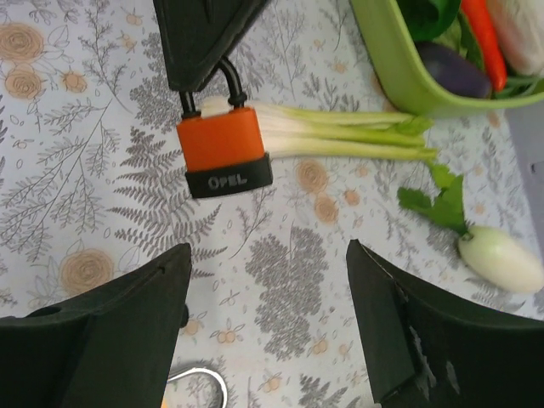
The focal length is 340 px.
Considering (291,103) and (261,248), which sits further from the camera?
(291,103)

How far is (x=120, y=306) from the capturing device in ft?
0.266

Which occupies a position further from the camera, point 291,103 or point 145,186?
point 291,103

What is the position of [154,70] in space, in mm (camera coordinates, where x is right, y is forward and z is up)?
(-119, 335, 138)

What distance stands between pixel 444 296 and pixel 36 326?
0.091 meters

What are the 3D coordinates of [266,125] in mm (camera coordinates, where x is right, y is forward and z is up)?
(-6, 320, 79)

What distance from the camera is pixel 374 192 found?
0.399 metres

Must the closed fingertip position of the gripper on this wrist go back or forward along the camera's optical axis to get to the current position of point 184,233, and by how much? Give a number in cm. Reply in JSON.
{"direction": "forward", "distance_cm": 16.1}

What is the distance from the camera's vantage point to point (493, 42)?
42.3cm

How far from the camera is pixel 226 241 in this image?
0.322 m

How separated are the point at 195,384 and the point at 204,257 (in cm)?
10.9

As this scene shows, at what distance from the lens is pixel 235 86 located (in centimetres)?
16.5

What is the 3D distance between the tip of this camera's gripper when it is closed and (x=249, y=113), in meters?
0.069

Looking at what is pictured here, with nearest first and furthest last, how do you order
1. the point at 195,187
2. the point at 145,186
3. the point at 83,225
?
the point at 195,187 → the point at 83,225 → the point at 145,186

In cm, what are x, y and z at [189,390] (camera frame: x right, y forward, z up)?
(-7.0, 28.3, -15.6)

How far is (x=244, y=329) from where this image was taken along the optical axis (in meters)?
0.310

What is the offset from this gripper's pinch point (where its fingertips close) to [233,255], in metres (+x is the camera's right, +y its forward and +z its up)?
(-0.036, 0.173, -0.027)

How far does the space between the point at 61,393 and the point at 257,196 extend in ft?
0.940

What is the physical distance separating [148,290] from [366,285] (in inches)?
2.90

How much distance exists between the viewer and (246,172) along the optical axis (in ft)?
0.565

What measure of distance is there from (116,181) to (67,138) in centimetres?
5.5

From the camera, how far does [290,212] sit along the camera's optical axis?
354 millimetres

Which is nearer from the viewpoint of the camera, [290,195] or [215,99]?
[215,99]

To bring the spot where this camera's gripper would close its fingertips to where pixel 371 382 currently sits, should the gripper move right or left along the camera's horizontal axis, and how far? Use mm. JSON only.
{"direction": "right", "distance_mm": 36}

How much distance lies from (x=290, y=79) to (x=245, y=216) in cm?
17.6

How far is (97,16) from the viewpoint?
325mm

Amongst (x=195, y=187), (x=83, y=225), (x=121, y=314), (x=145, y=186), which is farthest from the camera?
(x=145, y=186)
